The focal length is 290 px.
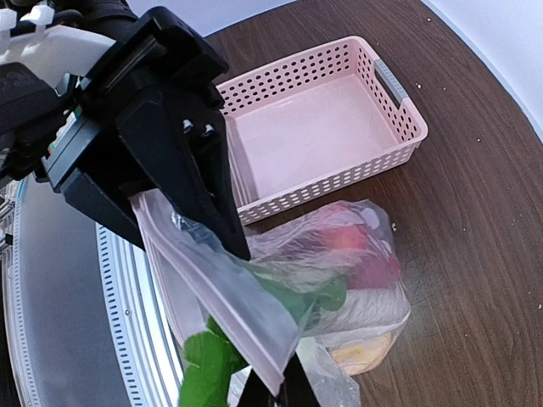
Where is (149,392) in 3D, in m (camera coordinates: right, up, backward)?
(-0.205, -0.310, -0.367)

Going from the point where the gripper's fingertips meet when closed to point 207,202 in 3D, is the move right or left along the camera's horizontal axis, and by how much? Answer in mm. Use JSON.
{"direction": "left", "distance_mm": 28}

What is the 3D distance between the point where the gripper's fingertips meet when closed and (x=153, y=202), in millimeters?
77

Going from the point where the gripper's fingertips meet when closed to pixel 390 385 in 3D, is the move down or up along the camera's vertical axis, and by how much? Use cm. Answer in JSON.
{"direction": "down", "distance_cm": 18.8}

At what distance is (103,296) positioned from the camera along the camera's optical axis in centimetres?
43.8

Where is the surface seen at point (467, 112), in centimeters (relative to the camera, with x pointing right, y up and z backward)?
(32.4, 15.1, -39.7)

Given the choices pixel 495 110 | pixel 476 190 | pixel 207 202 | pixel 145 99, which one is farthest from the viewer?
pixel 495 110

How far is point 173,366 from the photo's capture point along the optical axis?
375mm

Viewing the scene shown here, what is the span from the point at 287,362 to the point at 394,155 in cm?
33.0

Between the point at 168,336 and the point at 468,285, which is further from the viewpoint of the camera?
the point at 168,336

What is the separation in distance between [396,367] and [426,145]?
12.79 inches

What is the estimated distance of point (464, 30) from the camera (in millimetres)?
449

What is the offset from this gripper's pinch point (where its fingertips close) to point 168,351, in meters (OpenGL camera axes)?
(-0.168, -0.178, -0.292)

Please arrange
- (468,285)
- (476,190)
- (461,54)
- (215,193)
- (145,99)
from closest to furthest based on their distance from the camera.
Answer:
1. (145,99)
2. (215,193)
3. (468,285)
4. (476,190)
5. (461,54)

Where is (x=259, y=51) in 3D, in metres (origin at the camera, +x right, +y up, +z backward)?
(-0.033, 0.307, -0.534)

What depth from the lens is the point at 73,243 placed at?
19.37 inches

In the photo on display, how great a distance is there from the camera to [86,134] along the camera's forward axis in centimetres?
9.5

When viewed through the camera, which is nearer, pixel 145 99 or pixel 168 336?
pixel 145 99

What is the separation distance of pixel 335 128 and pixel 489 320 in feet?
1.222

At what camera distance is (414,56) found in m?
0.452

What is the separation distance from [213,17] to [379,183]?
535mm

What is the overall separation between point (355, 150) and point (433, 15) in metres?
0.411

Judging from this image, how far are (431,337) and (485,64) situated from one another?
19.95 inches

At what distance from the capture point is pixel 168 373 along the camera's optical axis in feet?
1.222

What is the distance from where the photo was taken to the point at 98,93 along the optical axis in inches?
3.67

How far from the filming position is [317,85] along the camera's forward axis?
1.534 feet
